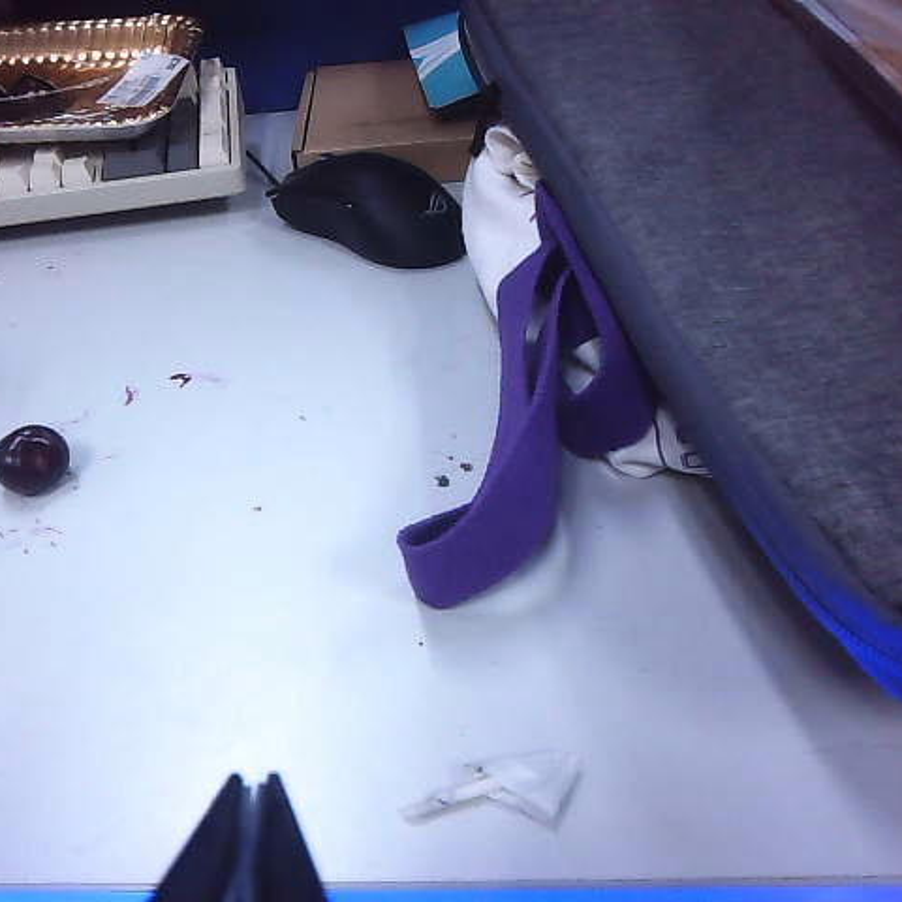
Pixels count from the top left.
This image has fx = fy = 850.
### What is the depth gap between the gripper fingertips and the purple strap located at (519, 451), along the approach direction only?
approx. 16.1 centimetres

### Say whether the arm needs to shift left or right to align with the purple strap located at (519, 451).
right

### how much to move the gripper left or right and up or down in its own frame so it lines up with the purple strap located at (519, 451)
6.3 centimetres to the right / 5.6 centimetres down

